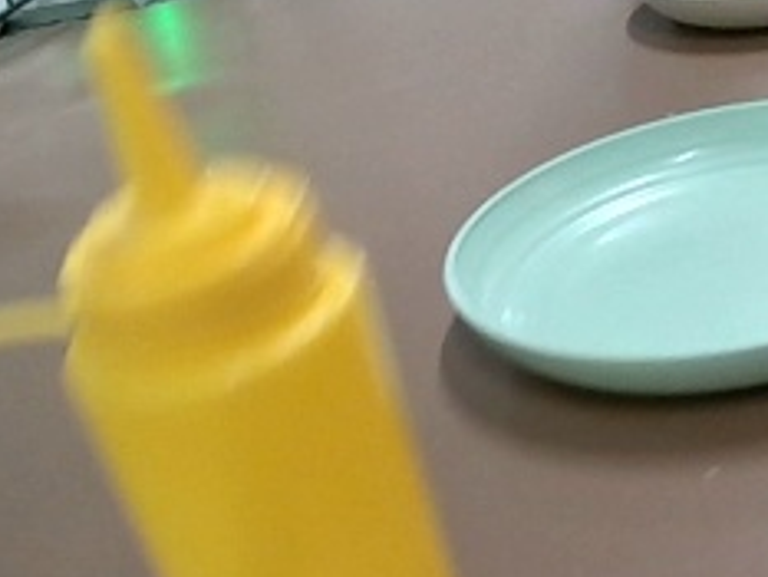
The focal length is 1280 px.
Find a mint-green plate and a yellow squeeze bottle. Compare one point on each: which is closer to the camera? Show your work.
Mint-green plate: pixel (749, 242), depth ≈ 46.2 cm
Yellow squeeze bottle: pixel (229, 380), depth ≈ 17.0 cm
Compare the depths: 17.0 < 46.2
Closer: yellow squeeze bottle
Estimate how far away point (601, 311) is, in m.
0.443
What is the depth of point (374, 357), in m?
0.185
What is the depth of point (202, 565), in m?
0.189
